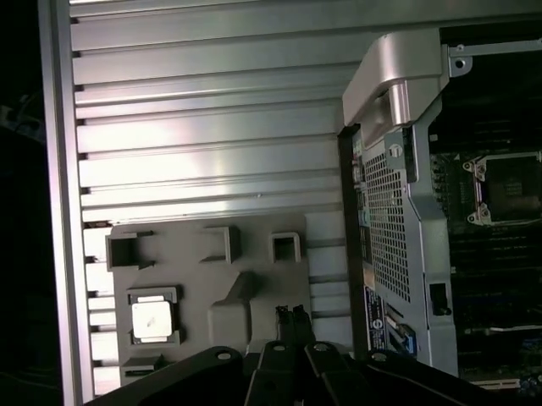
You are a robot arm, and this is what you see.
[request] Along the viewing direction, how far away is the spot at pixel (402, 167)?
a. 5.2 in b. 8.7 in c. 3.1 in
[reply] b.
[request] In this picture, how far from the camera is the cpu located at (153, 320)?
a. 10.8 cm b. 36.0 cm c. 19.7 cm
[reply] b.
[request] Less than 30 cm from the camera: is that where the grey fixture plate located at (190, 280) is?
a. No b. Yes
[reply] a.
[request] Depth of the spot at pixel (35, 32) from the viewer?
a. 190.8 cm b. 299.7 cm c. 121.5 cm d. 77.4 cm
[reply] c.
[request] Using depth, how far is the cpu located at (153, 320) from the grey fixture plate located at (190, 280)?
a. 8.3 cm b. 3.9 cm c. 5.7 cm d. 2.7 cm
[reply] c.
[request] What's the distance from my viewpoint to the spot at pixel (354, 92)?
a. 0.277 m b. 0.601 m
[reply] a.
